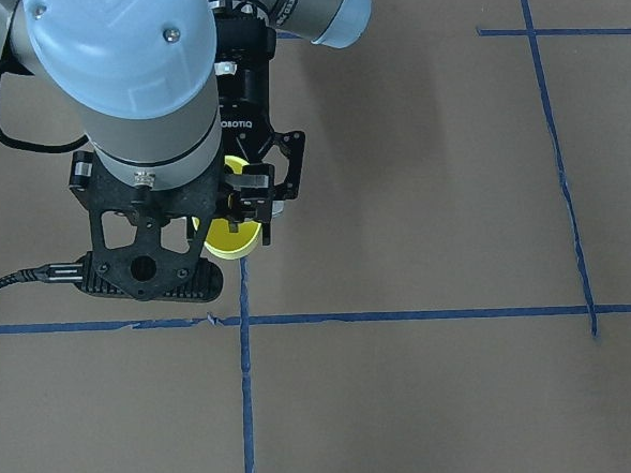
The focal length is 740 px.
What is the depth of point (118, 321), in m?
0.828
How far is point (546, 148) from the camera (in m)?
0.951
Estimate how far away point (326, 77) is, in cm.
97.2
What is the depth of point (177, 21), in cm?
30.0
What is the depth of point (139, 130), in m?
0.347
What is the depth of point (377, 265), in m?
0.871
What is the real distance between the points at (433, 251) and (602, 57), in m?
0.387
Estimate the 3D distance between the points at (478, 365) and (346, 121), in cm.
34.5
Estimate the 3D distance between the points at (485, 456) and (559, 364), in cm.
13.9
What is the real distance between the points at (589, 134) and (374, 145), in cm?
28.5
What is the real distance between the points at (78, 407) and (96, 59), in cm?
57.8
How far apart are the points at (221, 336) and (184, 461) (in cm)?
13.8
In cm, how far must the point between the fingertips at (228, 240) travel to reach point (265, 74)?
16.0
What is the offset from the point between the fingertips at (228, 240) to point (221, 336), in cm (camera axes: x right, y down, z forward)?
-2.3, 10.8, 16.1
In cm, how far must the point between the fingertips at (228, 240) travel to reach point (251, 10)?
21.6
